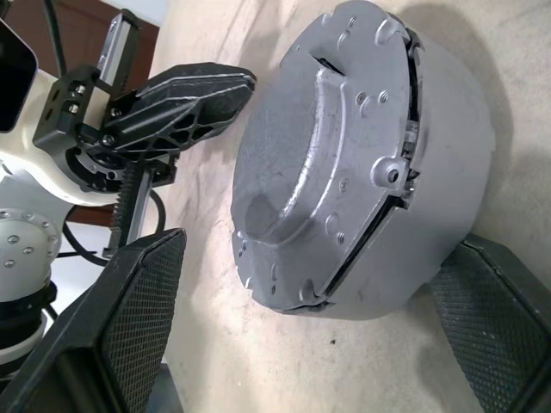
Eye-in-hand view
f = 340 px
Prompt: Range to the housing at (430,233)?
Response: Roughly 7.9 cm.

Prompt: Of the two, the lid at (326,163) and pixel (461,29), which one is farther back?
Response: Pixel (461,29).

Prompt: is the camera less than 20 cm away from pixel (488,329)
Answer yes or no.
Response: Yes.

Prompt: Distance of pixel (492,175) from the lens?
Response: Roughly 9.1 cm.

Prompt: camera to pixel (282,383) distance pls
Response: Roughly 15.1 cm.

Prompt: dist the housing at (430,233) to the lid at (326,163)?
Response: Roughly 2.9 cm.

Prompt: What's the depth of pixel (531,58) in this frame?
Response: Roughly 8.7 cm.

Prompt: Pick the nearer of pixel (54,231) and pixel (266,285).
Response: Pixel (266,285).

